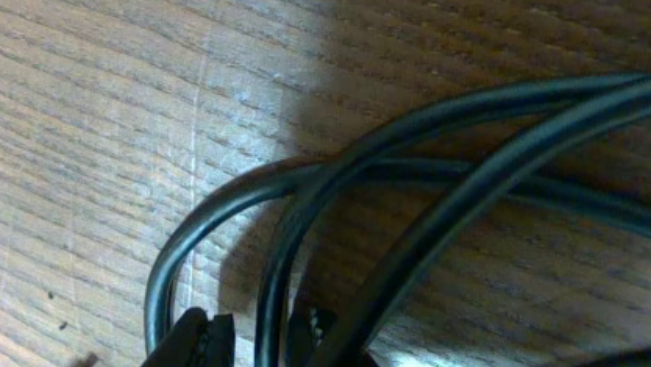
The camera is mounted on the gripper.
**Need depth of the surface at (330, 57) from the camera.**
3.1 in

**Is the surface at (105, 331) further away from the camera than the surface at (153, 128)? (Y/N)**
Y

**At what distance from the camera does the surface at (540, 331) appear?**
3.5 in

